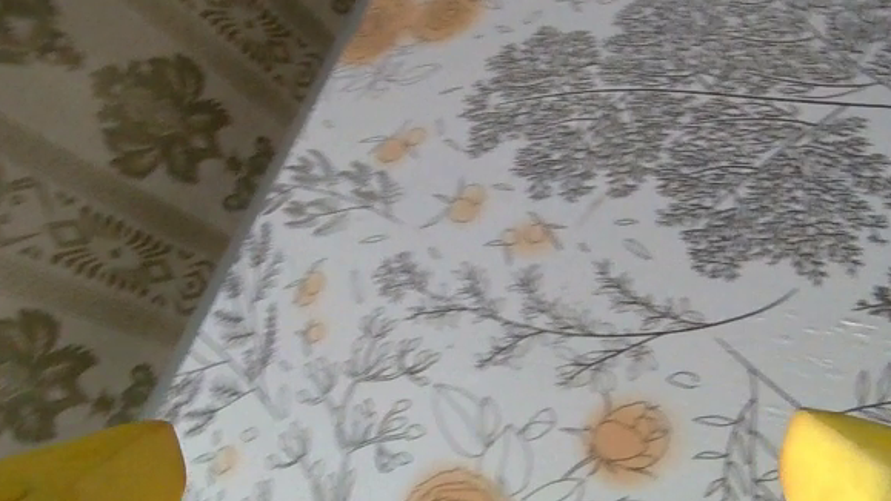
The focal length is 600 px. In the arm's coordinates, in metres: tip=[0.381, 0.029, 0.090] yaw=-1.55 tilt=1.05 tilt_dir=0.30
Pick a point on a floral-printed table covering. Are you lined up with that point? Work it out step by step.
Floral-printed table covering: at (608, 205)
Spot straight below the gripper: (602, 495)
Offset right in the image: about 0.013 m
Offset up in the image: about 0.081 m
Image right, in the arm's axes = (cos(yaw), sin(yaw)) = (cos(-1.55), sin(-1.55)) = (0.021, -1.000)
Image up, in the arm's axes = (-sin(yaw), cos(yaw)) = (1.000, 0.021)
Move = offset right * image right + offset up * image up = 0.013 * (0.021, -1.000) + 0.081 * (1.000, 0.021) = (0.081, -0.011) m
Goal = tip + move = (0.381, 0.029) + (0.081, -0.011) = (0.462, 0.018) m
Length of the move = sqrt(0.081^2 + (-0.011)^2) = 0.082 m
Lined up (within 0.02 m)? 0.082 >= 0.02, so no
